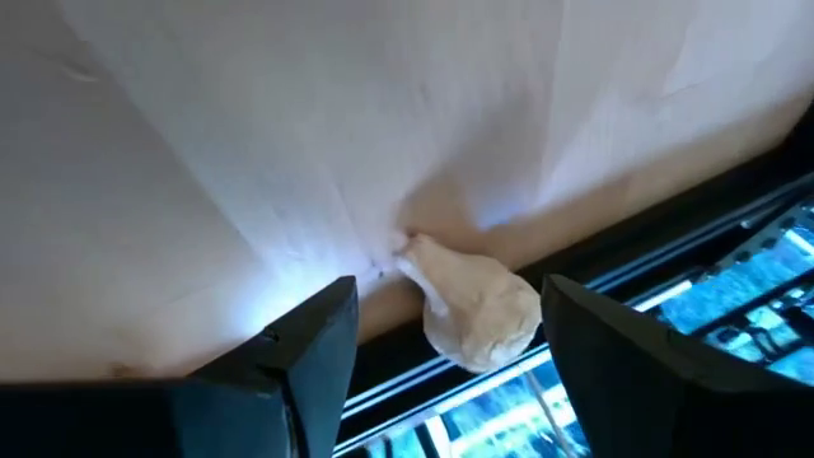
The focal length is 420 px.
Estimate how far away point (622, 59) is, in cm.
12.0
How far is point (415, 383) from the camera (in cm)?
18.9
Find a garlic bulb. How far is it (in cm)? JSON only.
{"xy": [477, 312], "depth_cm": 14.4}
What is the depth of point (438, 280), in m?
0.14
